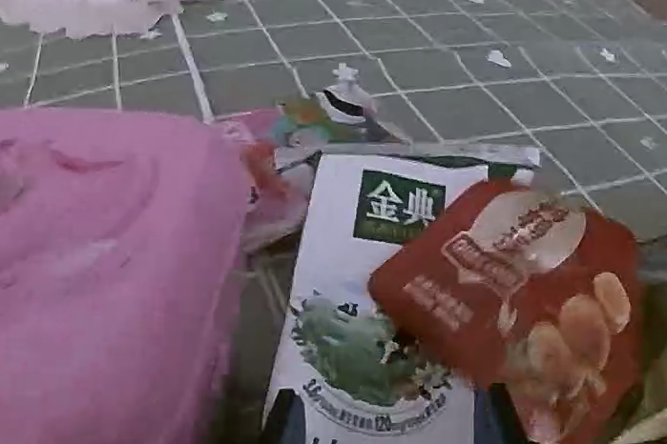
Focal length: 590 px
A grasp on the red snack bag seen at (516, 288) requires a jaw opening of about 0.070m.
